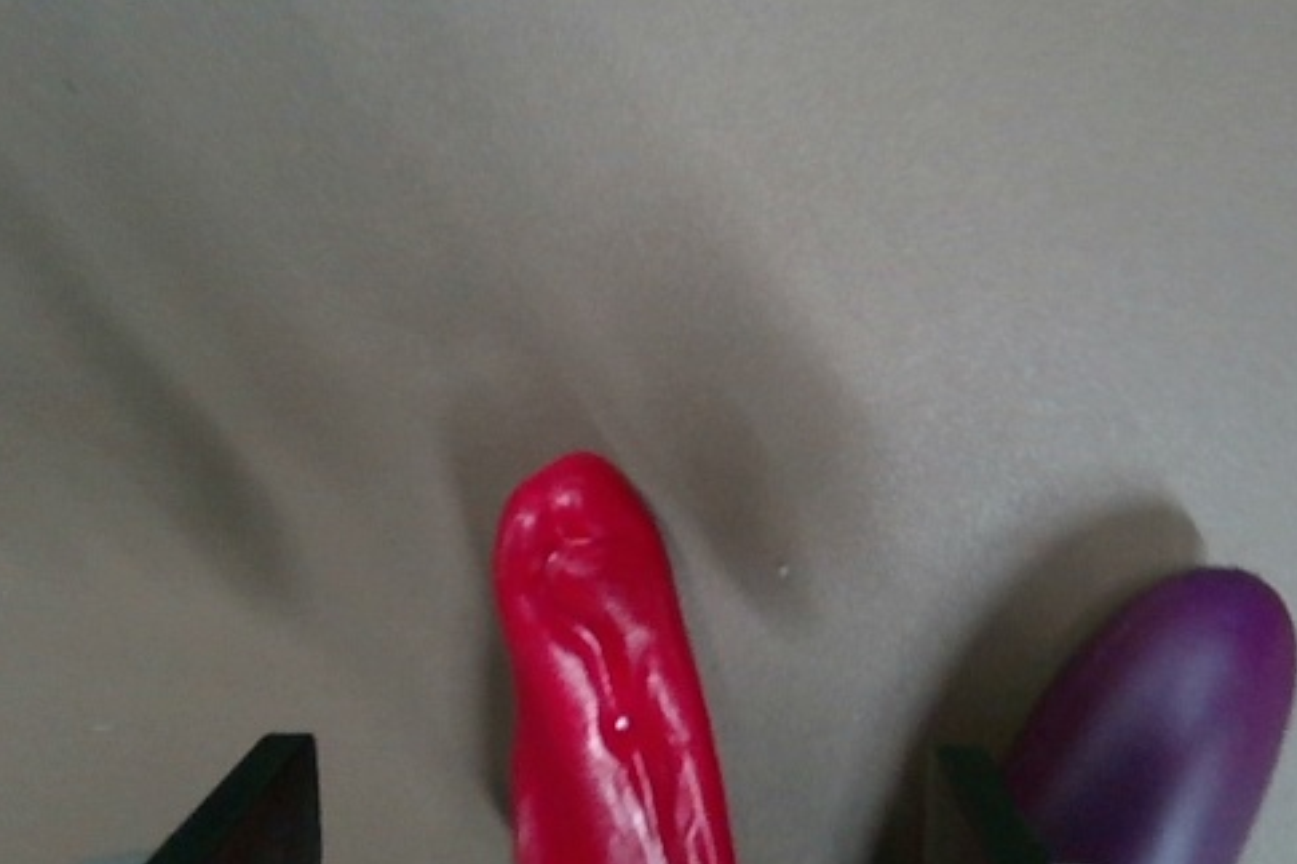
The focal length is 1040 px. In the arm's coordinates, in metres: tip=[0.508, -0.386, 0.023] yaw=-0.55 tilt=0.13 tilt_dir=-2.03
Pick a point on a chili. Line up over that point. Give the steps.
Chili: pixel (621, 785)
Spot straight below the gripper: (625, 802)
Offset right in the image ≈ -0.001 m
Offset up in the image ≈ 0.007 m
Image right, in the arm's axes = (cos(yaw), sin(yaw)) = (cos(-0.55), sin(-0.55)) = (0.853, -0.523)
Image up, in the arm's axes = (-sin(yaw), cos(yaw)) = (0.523, 0.853)
Move = offset right * image right + offset up * image up = -0.001 * (0.853, -0.523) + 0.007 * (0.523, 0.853) = (0.003, 0.006) m
Goal = tip + move = (0.508, -0.386) + (0.003, 0.006) = (0.511, -0.380) m
Distance to move = sqrt(0.003^2 + 0.006^2) = 0.007 m
Already lined up (within 0.02 m)? 0.007 < 0.02, so yes
